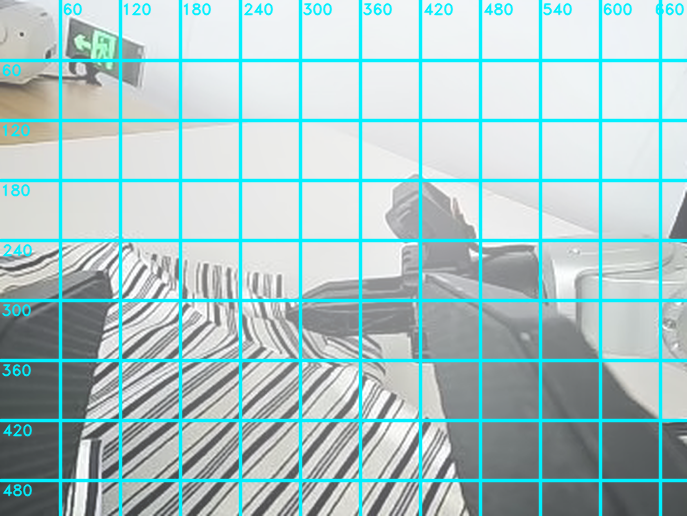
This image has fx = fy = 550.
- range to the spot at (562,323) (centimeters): 7
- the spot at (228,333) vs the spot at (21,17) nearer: spot at (228,333)
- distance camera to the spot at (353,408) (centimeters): 29
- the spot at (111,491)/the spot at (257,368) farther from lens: spot at (257,368)
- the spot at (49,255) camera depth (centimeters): 32
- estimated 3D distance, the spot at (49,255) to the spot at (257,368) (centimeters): 15
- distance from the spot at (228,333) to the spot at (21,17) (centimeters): 51
